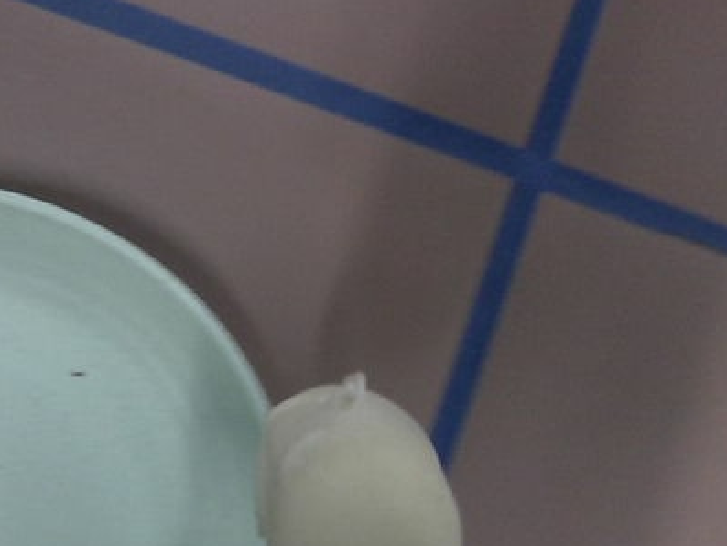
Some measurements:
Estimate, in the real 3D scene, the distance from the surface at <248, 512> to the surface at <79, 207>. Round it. approx. 4 in
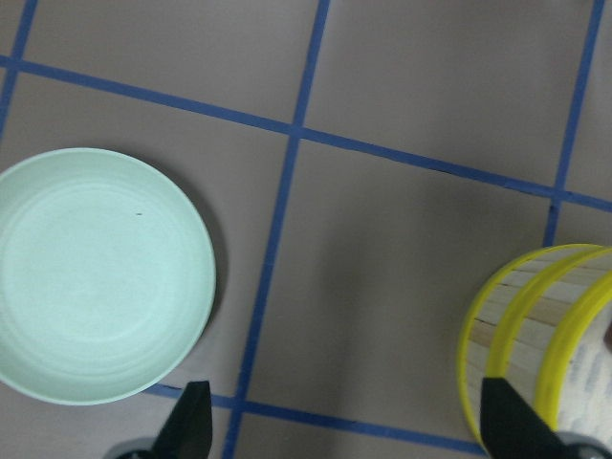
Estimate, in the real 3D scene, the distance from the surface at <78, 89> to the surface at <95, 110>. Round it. approx. 1 in
